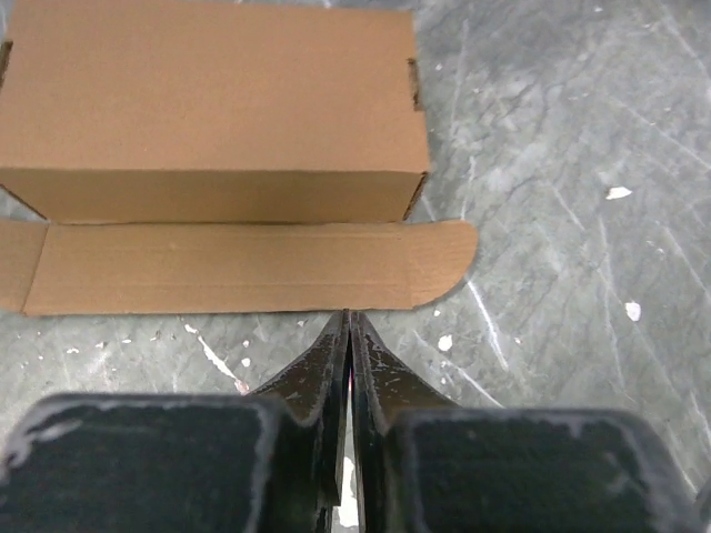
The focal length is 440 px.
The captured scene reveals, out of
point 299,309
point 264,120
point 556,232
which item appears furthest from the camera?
point 556,232

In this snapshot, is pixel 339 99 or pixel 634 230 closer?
pixel 339 99

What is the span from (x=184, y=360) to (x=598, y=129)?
0.272 m

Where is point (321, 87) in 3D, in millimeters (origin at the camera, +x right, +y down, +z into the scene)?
(-14, -81, 192)

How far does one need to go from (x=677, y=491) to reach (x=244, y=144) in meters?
0.176

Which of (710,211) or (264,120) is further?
(710,211)

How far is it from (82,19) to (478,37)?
22.4 centimetres

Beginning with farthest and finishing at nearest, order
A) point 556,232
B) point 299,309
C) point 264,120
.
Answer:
point 556,232
point 299,309
point 264,120

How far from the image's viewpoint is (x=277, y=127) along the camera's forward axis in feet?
0.602

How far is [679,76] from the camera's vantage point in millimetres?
289

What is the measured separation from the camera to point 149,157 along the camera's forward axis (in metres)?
0.173

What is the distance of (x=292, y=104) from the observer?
18.8cm

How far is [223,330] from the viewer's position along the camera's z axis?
0.206 m

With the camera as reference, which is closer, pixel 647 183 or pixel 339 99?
pixel 339 99

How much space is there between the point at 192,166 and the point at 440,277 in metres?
0.124

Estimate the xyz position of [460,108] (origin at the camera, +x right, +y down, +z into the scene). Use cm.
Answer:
(6.4, -9.7, 26.1)

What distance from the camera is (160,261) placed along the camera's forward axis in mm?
210

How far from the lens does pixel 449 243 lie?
0.730ft

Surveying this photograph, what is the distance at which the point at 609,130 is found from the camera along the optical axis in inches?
10.56

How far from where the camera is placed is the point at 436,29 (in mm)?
280

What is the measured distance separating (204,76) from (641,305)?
24.7cm

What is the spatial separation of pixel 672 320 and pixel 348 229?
7.13 inches

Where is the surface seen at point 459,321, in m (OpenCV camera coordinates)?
(0.053, 0.026, 0.219)
